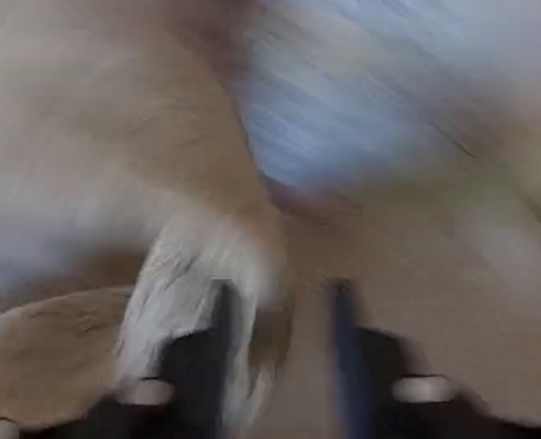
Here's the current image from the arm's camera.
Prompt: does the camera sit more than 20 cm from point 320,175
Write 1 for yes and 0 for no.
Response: 1

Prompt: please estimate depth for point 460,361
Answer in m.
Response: 0.259 m

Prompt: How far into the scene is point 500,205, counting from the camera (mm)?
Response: 359 mm

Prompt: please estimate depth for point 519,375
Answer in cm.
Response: 25.1 cm

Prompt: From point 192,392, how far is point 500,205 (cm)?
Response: 33.7 cm

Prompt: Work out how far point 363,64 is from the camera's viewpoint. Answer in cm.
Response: 31.9 cm

